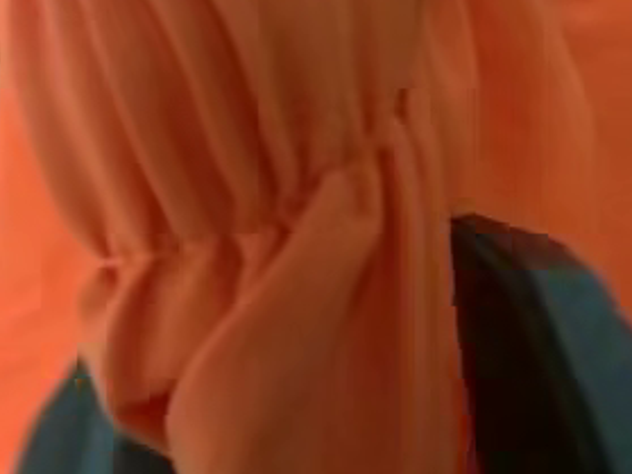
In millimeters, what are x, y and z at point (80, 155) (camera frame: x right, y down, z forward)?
(-17, -6, 62)

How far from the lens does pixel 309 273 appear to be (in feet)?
0.20

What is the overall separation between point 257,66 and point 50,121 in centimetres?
1.5

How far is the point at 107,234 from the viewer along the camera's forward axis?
6.4 centimetres

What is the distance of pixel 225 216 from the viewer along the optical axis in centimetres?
6.3

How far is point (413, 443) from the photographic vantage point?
0.07m

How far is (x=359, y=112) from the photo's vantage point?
0.07 metres

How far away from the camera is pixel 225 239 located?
0.06 meters

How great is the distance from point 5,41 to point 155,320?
0.89 inches

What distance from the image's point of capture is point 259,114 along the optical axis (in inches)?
2.44

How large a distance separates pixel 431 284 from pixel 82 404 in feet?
0.09

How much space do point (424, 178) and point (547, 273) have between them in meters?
0.01

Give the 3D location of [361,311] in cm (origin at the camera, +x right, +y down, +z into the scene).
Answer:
(0.3, 0.5, 6.6)

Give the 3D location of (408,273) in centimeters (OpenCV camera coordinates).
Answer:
(0.7, 0.3, 6.7)

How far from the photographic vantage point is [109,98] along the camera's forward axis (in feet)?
0.20

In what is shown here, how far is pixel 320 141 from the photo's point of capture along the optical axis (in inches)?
2.55
